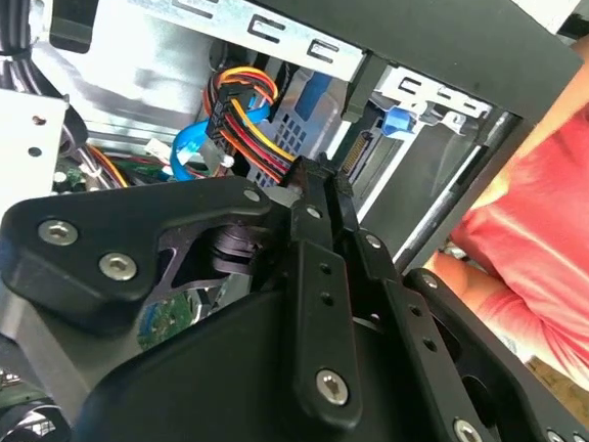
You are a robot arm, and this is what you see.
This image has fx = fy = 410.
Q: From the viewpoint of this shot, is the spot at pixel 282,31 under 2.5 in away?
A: No
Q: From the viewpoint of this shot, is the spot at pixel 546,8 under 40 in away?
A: Yes
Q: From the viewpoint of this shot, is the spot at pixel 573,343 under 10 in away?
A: No
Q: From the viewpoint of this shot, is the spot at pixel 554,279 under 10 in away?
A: No
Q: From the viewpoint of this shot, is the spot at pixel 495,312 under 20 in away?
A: No
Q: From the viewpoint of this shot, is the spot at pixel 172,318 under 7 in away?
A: No
